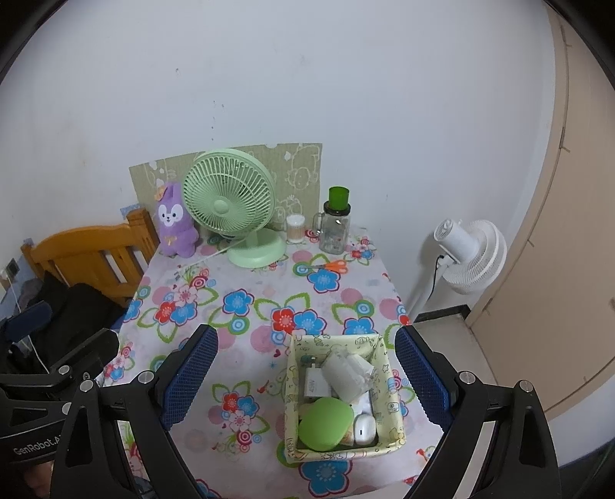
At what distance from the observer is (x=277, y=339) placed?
0.47 metres

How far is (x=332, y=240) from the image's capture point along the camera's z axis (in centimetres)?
64.6

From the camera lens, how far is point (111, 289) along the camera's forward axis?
796 millimetres

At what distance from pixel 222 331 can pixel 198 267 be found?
0.24m

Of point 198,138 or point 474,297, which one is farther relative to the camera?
point 474,297

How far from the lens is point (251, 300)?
547mm

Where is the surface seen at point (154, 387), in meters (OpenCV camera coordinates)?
(-0.056, 0.046, 0.065)

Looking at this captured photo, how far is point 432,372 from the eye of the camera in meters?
0.08

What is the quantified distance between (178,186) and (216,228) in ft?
0.78

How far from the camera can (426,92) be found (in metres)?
0.50

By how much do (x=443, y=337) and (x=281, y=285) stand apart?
3.895ft

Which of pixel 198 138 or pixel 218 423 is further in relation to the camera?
pixel 198 138

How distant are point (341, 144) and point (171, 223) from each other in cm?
53.7

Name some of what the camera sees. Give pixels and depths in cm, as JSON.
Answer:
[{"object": "fabric storage basket", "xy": [391, 388], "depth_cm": 29.7}, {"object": "cotton-swab jar", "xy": [295, 228], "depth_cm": 68.2}, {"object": "green oval case", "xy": [325, 424], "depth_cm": 29.5}, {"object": "green lid", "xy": [338, 198], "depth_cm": 57.5}, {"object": "white charger plug", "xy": [315, 384], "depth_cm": 36.1}, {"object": "white mouse", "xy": [364, 427], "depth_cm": 29.1}]

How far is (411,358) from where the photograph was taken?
0.318 ft

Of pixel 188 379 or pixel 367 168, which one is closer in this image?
pixel 188 379

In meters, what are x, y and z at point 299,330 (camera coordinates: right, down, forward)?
(-0.013, 0.143, 0.486)

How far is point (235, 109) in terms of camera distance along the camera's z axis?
19.91 inches
